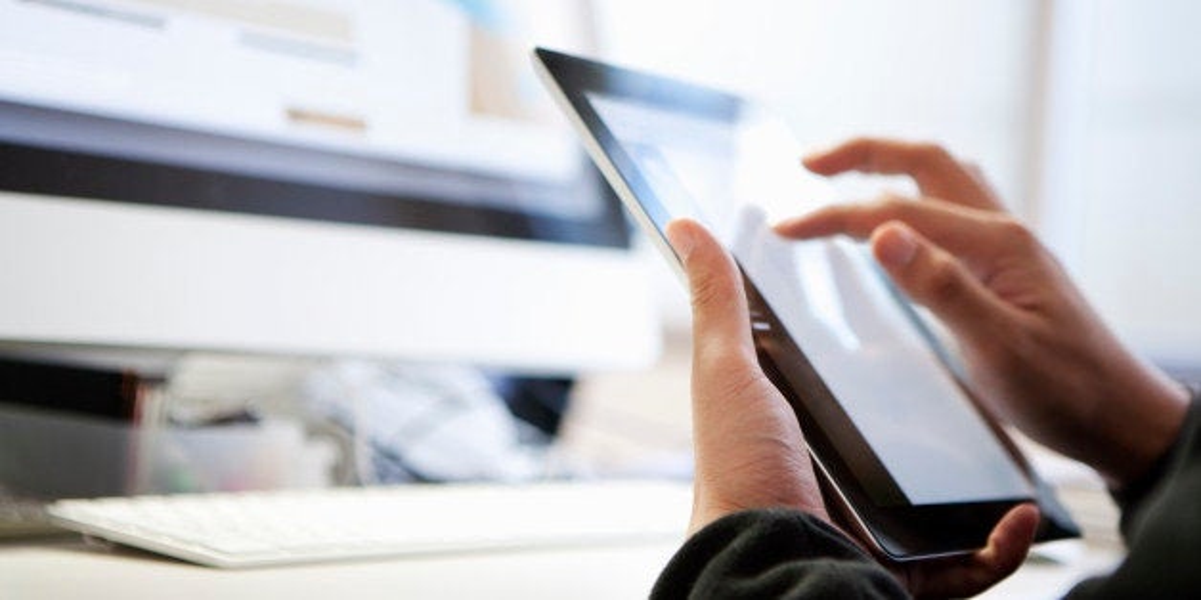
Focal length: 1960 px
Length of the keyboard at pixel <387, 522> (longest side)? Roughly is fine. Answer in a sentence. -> A ruler laid along the keyboard at pixel <387, 522> would read about 23 cm.
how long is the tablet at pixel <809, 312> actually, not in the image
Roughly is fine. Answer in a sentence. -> The object referred to as the tablet at pixel <809, 312> is roughly 26 cm long.
